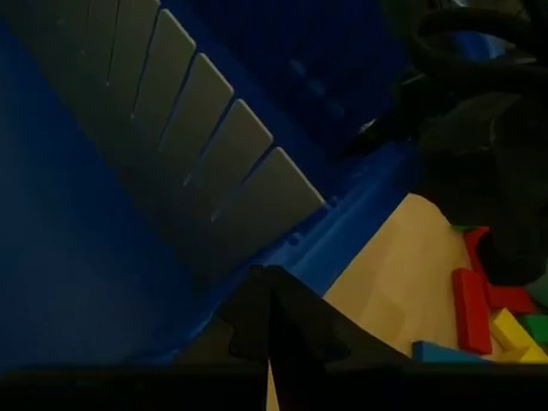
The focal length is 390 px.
**I'm about to grab the red block seen at (469, 284). How wide is it? [cm] Answer in a sentence.**
To fit around the red block seen at (469, 284), the fingers should spread 3.6 centimeters.

**Which one is more distant from the lens: the grey divider seen at (166, 75) or the yellow block seen at (511, 336)? Answer in a sentence.**
Of the pair the grey divider seen at (166, 75) and the yellow block seen at (511, 336), the one farther out is the yellow block.

**how long is the red block seen at (469, 284) actually, not in the image
[cm] Answer in a sentence.**
Physically, the red block seen at (469, 284) is about 9.0 centimeters in length.

**Estimate depth: the red block seen at (469, 284). [cm] Answer in a sentence.**
Measured from the camera, the red block seen at (469, 284) is 43.3 centimeters away.

